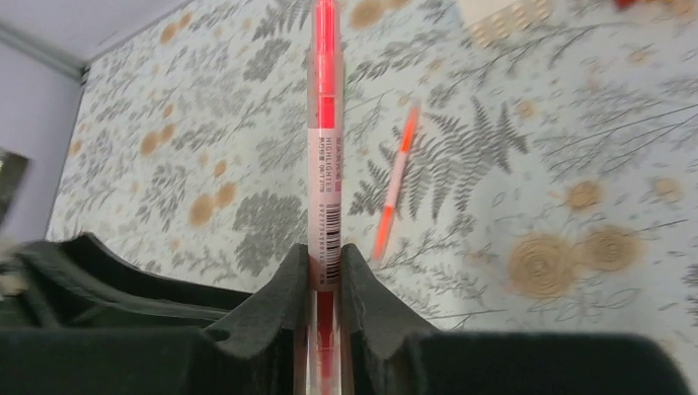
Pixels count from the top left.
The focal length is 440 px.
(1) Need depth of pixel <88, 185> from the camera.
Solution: 66.9 centimetres
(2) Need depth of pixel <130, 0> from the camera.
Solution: 71.7 centimetres
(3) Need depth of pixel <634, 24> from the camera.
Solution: 32.3 centimetres
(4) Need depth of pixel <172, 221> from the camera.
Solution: 52.8 centimetres
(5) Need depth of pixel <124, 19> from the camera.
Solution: 76.1 centimetres
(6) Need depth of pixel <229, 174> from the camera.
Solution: 49.9 centimetres
